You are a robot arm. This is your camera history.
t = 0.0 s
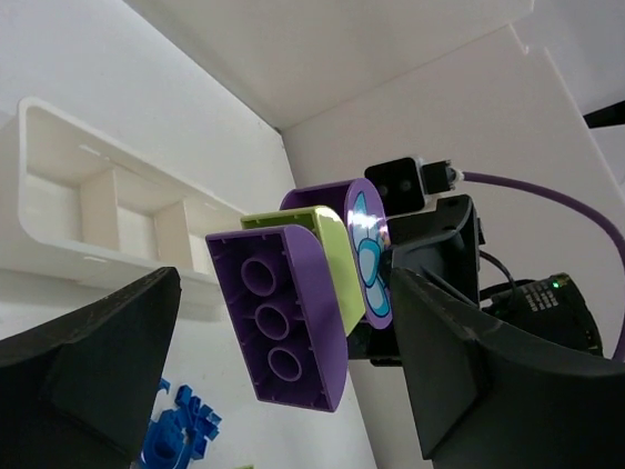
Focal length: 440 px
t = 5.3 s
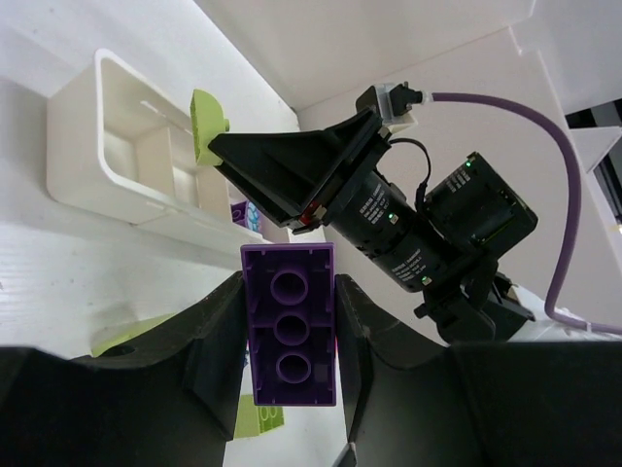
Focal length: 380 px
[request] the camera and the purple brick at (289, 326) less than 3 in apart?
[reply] Nope.
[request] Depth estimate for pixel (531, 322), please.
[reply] 12.6 in.
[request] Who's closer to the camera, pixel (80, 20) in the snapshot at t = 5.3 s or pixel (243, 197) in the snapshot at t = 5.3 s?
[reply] Pixel (80, 20) in the snapshot at t = 5.3 s.
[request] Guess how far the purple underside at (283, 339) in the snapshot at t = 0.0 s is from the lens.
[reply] 6.2 in.
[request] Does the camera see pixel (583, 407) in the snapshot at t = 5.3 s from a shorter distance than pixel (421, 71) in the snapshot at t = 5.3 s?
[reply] Yep.
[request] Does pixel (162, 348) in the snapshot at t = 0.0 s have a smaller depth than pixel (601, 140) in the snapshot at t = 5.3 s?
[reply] Yep.
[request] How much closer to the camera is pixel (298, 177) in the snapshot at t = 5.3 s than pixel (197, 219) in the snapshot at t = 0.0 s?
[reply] 7.3 in.
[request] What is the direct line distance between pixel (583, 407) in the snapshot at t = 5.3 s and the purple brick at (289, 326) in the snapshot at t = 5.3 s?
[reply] 4.4 in.
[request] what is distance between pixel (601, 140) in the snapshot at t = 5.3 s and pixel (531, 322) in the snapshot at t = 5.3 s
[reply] 55.6 in.
